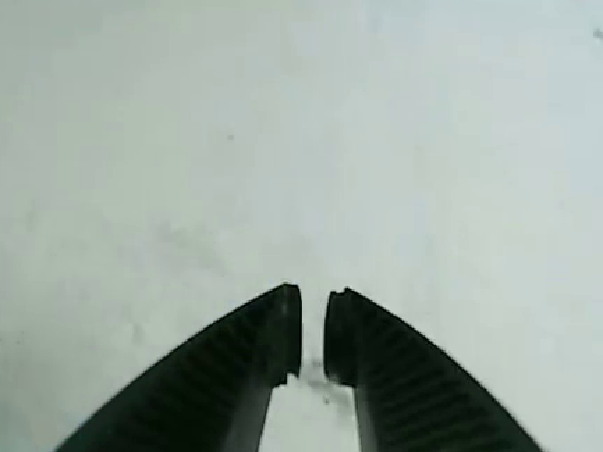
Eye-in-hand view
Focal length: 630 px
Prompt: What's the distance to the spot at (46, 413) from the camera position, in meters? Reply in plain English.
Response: The camera sees the spot at (46, 413) at a depth of 0.286 meters.

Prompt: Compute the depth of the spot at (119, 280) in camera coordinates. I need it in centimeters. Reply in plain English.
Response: The spot at (119, 280) appears at a camera distance of 32.2 centimeters.

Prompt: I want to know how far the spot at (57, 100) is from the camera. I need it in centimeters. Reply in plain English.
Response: The distance from the camera to the spot at (57, 100) is 38.1 centimeters.

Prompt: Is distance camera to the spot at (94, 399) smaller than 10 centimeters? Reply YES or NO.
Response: NO

